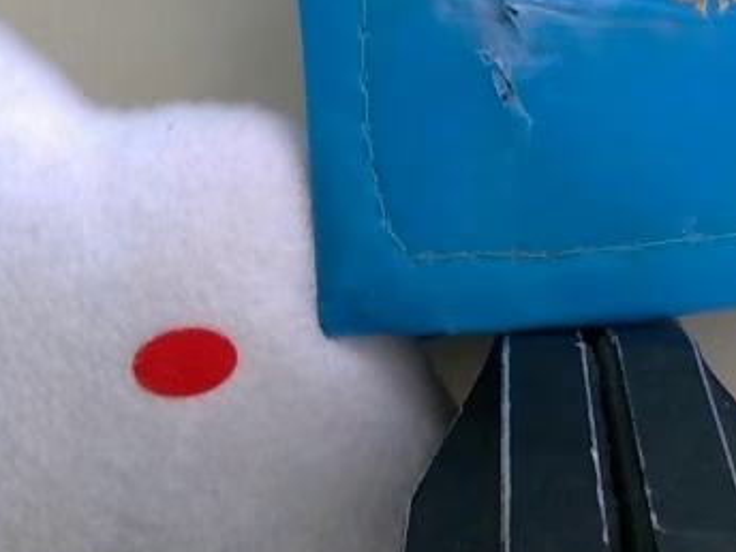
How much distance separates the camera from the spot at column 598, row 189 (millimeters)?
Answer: 84 mm
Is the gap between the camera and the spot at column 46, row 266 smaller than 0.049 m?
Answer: no
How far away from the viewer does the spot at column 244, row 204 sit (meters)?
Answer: 0.087 m
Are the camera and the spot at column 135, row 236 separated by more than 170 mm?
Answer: no
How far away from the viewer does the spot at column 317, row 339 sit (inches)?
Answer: 3.3 in
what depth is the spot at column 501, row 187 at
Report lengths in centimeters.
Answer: 8.5 cm
